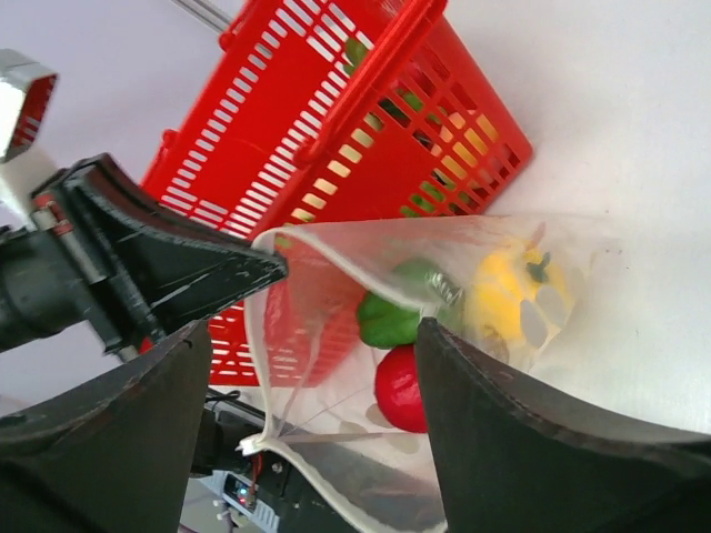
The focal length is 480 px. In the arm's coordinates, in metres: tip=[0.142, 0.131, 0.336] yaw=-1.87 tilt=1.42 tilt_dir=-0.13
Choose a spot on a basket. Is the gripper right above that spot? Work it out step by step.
Basket: pixel (320, 139)
Where the gripper would land: (650, 430)
Gap right in the image ≈ -0.088 m
Gap up in the image ≈ 0.186 m
Image right, in the arm's axes = (cos(yaw), sin(yaw)) = (cos(-1.87), sin(-1.87)) = (-0.295, -0.956)
Image up, in the arm's axes = (-sin(yaw), cos(yaw)) = (0.956, -0.295)
Move = gap right × image right + gap up × image up = -0.088 × (-0.295, -0.956) + 0.186 × (0.956, -0.295) = (0.204, 0.029) m
New position = tip + move = (0.142, 0.131) + (0.204, 0.029) = (0.346, 0.160) m
Distance to move = √(0.204² + 0.029²) = 0.206 m
Lined up (within 0.02 m)? 0.206 ≥ 0.02, so no
